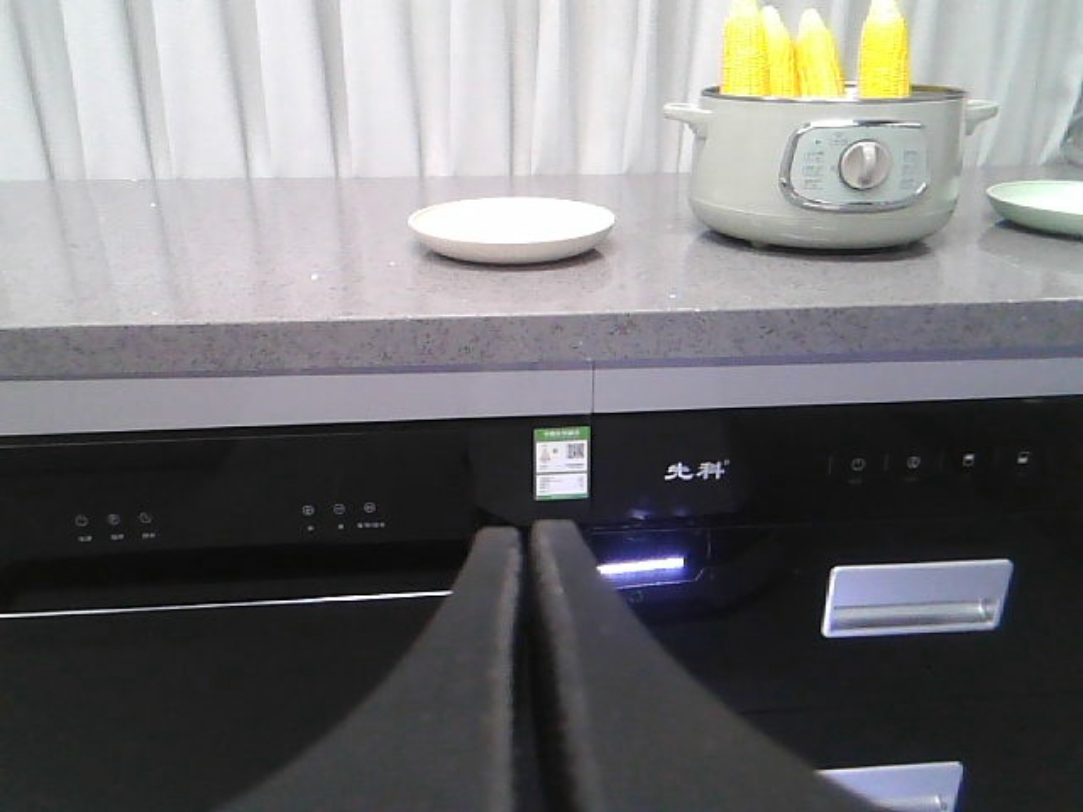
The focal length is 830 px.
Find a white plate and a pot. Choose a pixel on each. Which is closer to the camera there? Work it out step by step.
White plate: pixel (1033, 207), depth: about 80.7 cm
Pot: pixel (802, 173), depth: about 70.5 cm
Comparison: 70.5 < 80.7
Closer: pot
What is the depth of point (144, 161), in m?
1.166
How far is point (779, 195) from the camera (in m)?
0.723
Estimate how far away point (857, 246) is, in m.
0.733
